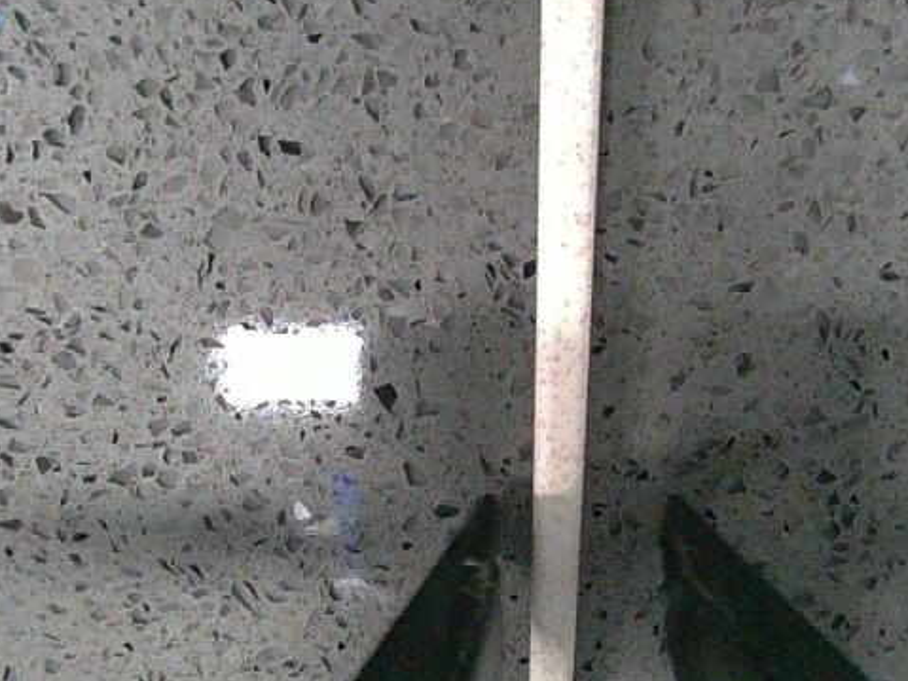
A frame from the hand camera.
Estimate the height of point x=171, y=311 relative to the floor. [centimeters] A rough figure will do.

Its height is 0 cm.

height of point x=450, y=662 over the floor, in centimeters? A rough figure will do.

It's 3 cm up.

